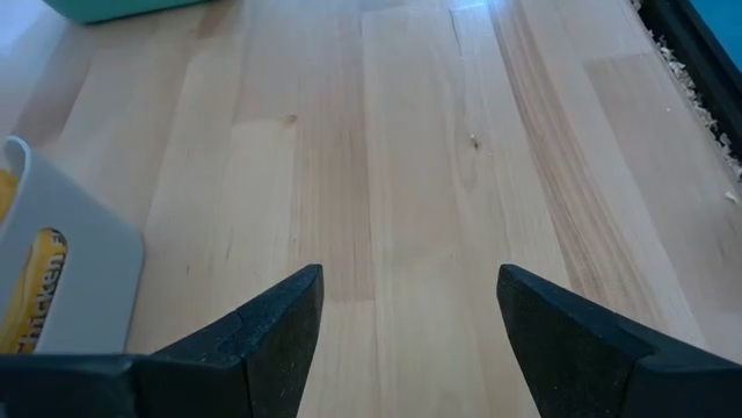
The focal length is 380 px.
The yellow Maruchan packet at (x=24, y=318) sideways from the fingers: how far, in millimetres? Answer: That's 147 mm left.
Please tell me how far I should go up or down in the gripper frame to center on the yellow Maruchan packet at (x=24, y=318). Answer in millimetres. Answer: Go 33 mm down.
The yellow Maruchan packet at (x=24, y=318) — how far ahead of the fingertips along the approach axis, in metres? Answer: 0.025 m ahead.
